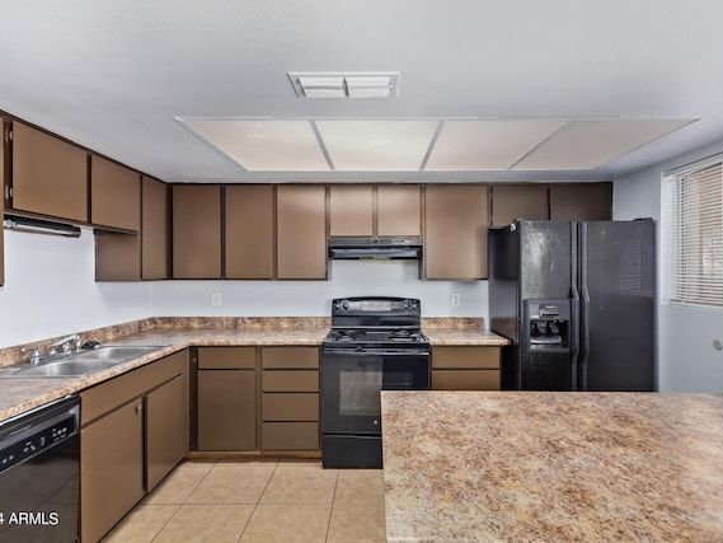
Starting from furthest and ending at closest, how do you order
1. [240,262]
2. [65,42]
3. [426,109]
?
[240,262]
[426,109]
[65,42]

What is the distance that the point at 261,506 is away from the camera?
246 cm

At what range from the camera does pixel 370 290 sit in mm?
3570

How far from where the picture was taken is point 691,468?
99 cm

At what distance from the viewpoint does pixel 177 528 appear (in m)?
2.27

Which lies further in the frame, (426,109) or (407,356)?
(407,356)

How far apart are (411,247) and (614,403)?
6.55 ft

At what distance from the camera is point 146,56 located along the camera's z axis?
55.7 inches

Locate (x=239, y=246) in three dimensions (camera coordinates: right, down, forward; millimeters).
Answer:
(-1024, -214, 3372)

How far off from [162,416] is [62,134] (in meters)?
1.77

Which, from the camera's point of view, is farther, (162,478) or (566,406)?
(162,478)

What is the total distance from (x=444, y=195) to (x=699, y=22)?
2.15 metres

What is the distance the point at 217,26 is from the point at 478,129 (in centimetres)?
135

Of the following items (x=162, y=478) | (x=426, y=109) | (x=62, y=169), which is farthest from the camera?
(x=162, y=478)

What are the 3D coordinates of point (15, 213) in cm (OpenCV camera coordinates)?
(-165, -28, 196)

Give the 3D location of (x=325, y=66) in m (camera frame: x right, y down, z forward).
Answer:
(-0.13, -0.76, 1.47)

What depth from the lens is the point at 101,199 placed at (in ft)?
8.37

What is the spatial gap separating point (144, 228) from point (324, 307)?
1.56 m

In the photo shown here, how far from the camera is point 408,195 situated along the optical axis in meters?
3.30

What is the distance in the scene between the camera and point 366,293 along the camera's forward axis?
3.57m

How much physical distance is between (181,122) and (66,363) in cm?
160

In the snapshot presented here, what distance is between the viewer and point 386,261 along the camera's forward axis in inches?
140

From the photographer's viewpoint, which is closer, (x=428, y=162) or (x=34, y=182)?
(x=34, y=182)
